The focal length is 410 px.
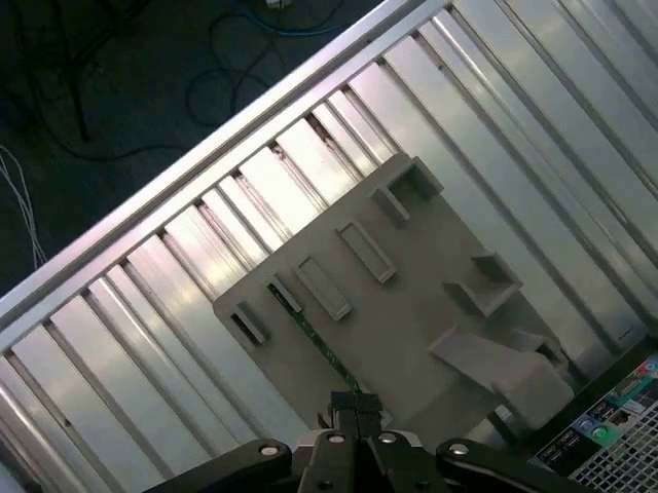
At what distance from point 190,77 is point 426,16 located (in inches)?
39.00

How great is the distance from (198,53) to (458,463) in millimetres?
1301

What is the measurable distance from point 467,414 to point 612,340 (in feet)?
0.466

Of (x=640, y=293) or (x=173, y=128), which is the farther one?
(x=173, y=128)

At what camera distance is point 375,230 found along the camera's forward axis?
337mm

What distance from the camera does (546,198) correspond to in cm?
35.1

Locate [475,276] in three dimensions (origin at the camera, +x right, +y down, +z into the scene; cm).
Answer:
(12.3, 2.0, 33.8)

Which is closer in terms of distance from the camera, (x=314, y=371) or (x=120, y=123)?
(x=314, y=371)

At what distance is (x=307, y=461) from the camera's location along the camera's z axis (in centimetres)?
11.0

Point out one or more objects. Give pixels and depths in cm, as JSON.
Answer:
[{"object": "grey fixture plate", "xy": [411, 299], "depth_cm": 33.5}]

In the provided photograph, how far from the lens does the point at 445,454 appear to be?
10.9 cm

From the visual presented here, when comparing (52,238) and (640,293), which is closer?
(640,293)

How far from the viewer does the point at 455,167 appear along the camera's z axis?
34.9cm

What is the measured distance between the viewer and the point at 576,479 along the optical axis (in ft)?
0.931

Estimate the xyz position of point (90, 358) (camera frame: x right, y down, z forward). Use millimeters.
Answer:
(-195, 88, 334)

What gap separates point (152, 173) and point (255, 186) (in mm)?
936

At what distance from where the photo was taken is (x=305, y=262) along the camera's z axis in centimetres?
32.6

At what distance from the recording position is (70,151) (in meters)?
1.149
